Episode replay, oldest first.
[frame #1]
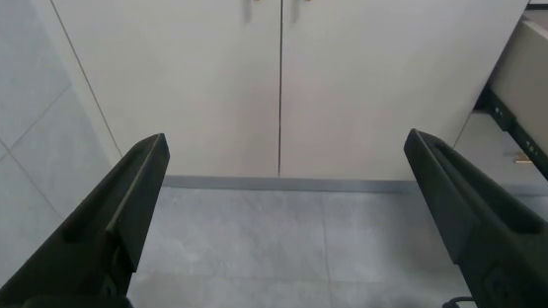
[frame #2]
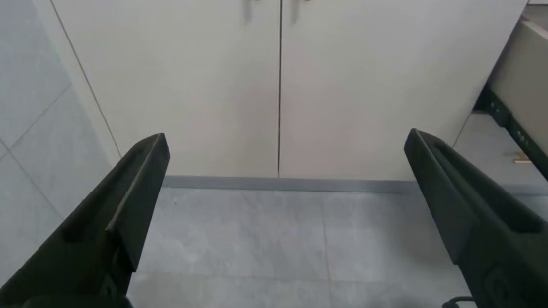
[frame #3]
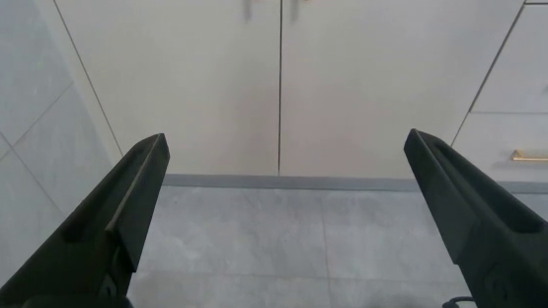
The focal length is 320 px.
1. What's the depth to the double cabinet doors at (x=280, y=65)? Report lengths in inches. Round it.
From the viewpoint of this photo, the double cabinet doors at (x=280, y=65) are 26 inches away.
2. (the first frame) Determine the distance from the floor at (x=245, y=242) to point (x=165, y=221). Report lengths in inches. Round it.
A string stretched from the floor at (x=245, y=242) to point (x=165, y=221) would measure 10 inches.
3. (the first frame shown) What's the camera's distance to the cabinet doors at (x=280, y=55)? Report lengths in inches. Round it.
The scene depth at the cabinet doors at (x=280, y=55) is 25 inches.
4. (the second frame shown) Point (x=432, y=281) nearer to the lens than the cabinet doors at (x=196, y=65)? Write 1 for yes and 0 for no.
0
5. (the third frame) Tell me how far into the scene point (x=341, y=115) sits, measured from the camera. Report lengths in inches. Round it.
The camera is separated from point (x=341, y=115) by 29 inches.
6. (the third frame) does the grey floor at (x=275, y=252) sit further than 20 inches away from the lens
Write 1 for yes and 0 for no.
1
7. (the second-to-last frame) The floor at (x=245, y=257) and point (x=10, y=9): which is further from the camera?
Of the floor at (x=245, y=257) and point (x=10, y=9), the one farther from the camera is the floor at (x=245, y=257).
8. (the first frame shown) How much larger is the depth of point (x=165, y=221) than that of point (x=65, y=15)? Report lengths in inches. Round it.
Along the optical axis, point (x=165, y=221) is offset behind point (x=65, y=15) by 14 inches.
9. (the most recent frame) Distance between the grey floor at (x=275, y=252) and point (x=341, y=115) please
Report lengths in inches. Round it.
Going straight from the grey floor at (x=275, y=252) to point (x=341, y=115) covers 16 inches.
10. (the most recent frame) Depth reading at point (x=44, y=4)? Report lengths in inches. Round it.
The distance between the lens and point (x=44, y=4) is 22 inches.
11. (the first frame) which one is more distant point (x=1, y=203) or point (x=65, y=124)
Checking point (x=1, y=203) against point (x=65, y=124), the farther from the camera turns out to be point (x=65, y=124).
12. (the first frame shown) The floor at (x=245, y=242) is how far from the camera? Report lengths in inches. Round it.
Relative to the camera, the floor at (x=245, y=242) sits at a depth of 35 inches.
